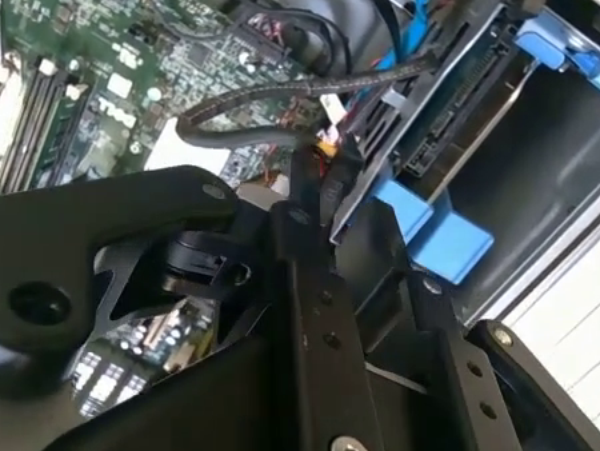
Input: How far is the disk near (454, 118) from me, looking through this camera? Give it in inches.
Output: About 7.4 inches
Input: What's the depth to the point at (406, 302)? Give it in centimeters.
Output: About 11.8 centimeters
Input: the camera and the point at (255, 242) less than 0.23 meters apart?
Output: Yes
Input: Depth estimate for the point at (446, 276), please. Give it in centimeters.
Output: About 21.7 centimeters
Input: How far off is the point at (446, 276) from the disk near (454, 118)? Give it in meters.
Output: About 0.067 meters
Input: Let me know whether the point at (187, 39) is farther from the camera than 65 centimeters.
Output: No
